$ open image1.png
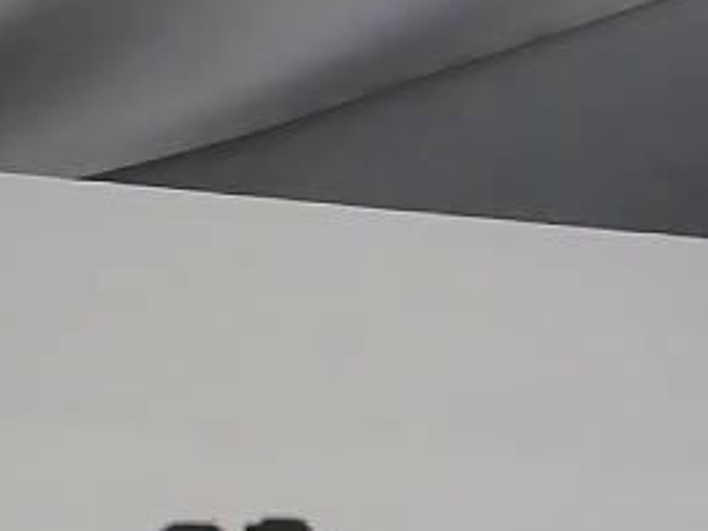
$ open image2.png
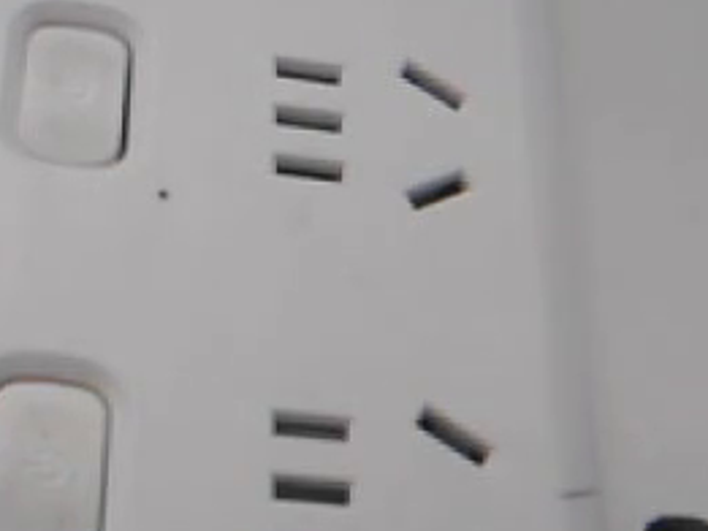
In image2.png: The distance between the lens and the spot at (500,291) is 13.7 centimetres.
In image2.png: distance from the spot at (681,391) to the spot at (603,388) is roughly 1.1 centimetres
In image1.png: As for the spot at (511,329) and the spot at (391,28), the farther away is the spot at (391,28).
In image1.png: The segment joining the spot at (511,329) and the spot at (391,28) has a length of 37.8 centimetres.
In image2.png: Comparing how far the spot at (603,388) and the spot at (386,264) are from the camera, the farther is the spot at (603,388).
